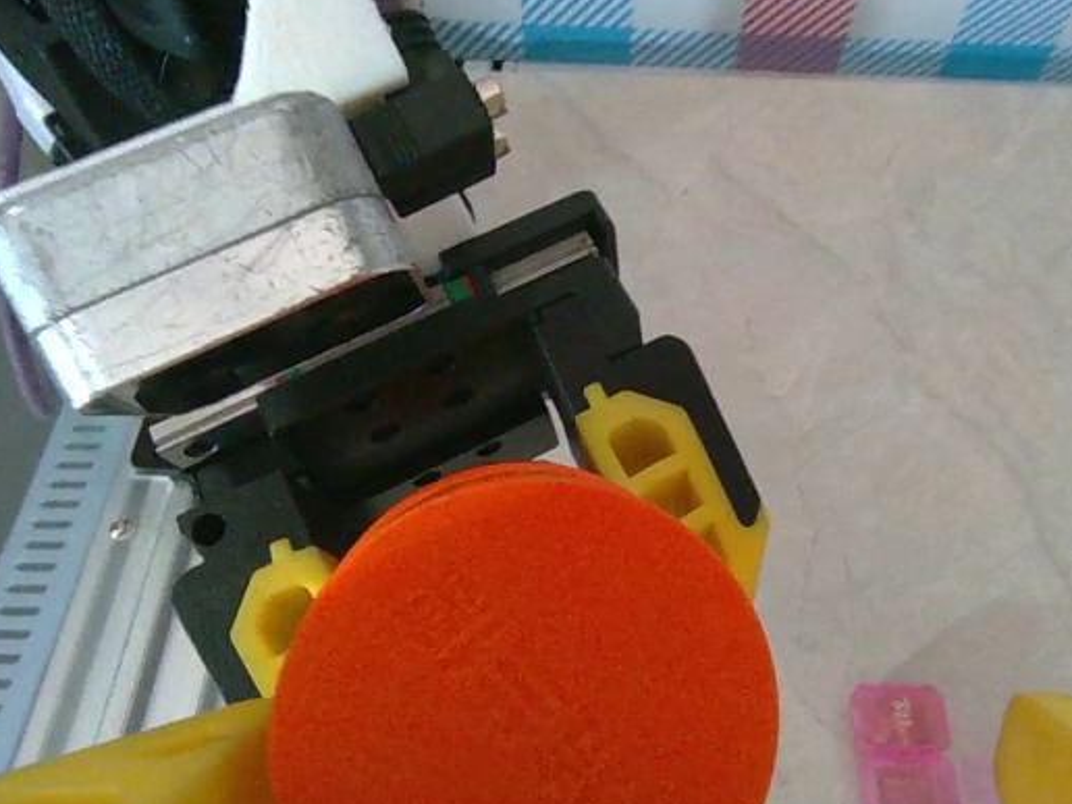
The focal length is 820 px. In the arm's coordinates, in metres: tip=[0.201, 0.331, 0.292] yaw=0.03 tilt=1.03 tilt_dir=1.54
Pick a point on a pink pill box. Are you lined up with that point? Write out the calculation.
Pink pill box: pixel (915, 794)
Spot straight below the gripper: (657, 742)
Error right in the image ≈ 0.133 m
Error up in the image ≈ 0.033 m (as if seen from straight overhead; perspective puts the point's pixel below the landing spot)
Image right, in the arm's axes = (cos(yaw), sin(yaw)) = (cos(0.03), sin(0.03)) = (1.000, 0.030)
Image up, in the arm's axes = (-sin(yaw), cos(yaw)) = (-0.030, 1.000)
Move = error right × image right + error up × image up = 0.133 × (1.000, 0.030) + 0.033 × (-0.030, 1.000) = (0.132, 0.037) m
New position = tip + move = (0.201, 0.331) + (0.132, 0.037) = (0.333, 0.368) m
Distance to move = √(0.132² + 0.037²) = 0.137 m
Lined up (within 0.02 m)? 0.137 ≥ 0.02, so no
